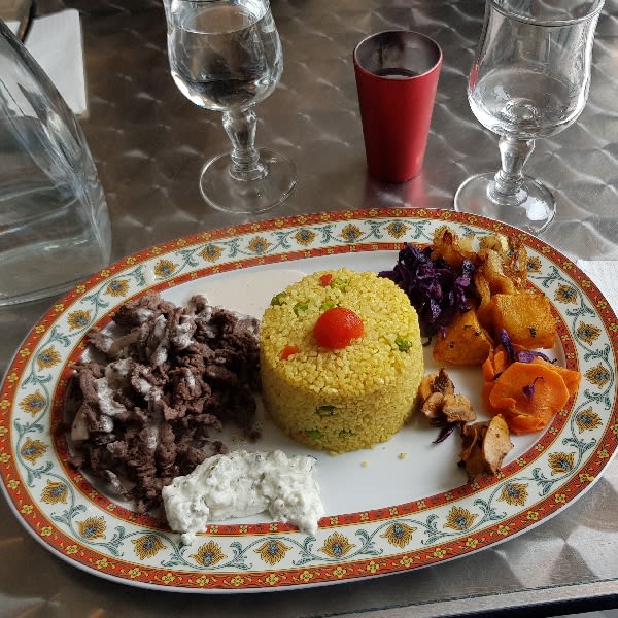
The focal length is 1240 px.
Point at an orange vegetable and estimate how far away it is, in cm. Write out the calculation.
Pixel: (527, 395)
Edges: (485, 405), (574, 382)
Size in the image = √((574 − 485)² + (405 − 382)²) = 92 px
True size ≈ 4.9 cm
Depth = focal length × true size ÷ size in the image = 1240 × 4.9 ÷ 92 = 66.0 cm
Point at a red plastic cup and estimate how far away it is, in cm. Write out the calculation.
Pixel: (397, 100)
Edges: (393, 181), (399, 30)
Size in the image = √((399 − 393)² + (181 − 30)²) = 151 px
True size ≈ 9.3 cm
Depth = focal length × true size ÷ size in the image = 1240 × 9.3 ÷ 151 = 76.4 cm
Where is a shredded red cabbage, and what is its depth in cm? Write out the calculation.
Pixel: (433, 286)
Edges: (399, 252), (464, 312)
Size in the image = √((464 − 399)² + (312 − 252)²) = 88 px
True size ≈ 5.0 cm
Depth = focal length × true size ÷ size in the image = 1240 × 5.0 ÷ 88 = 70.5 cm
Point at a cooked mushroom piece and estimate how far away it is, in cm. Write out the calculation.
Pixel: (484, 447)
Edges: (469, 480), (500, 415)
Size in the image = √((500 − 469)² + (480 − 415)²) = 72 px
True size ≈ 3.7 cm
Depth = focal length × true size ÷ size in the image = 1240 × 3.7 ÷ 72 = 63.7 cm
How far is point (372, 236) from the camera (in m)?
0.74
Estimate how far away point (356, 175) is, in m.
0.83
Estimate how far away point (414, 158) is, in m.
0.80
